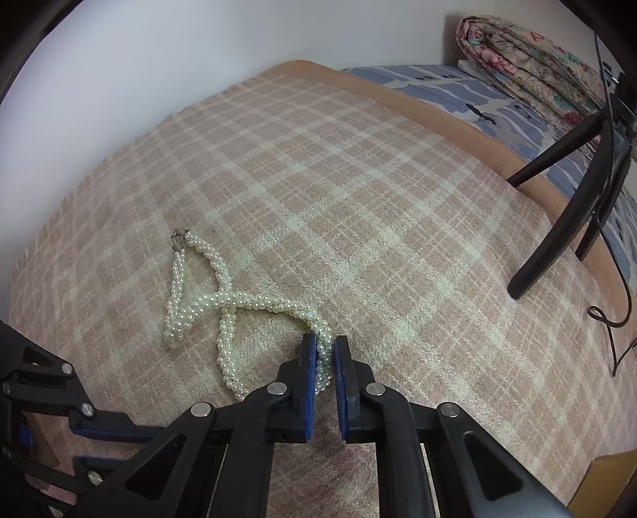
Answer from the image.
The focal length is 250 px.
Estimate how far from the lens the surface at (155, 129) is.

10.1 inches or so.

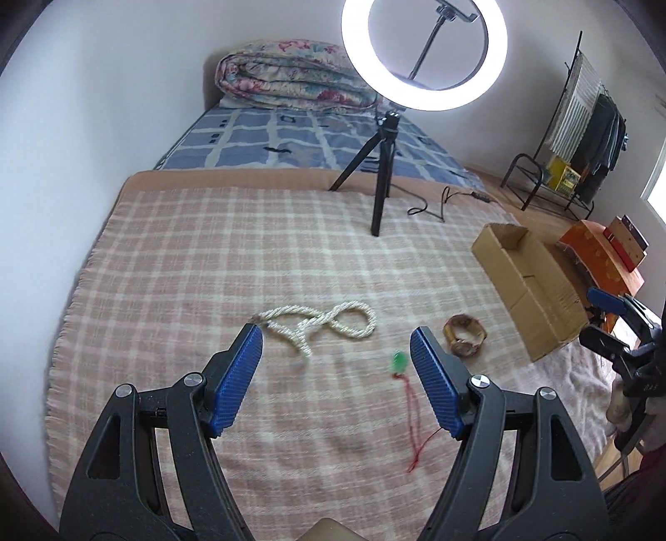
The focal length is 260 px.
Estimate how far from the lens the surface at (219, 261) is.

12.4 inches or so.

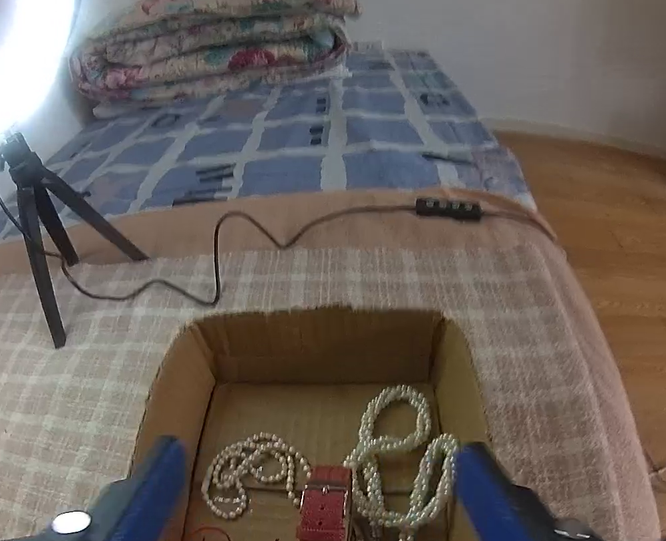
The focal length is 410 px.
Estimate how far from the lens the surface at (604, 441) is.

8.1 inches or so.

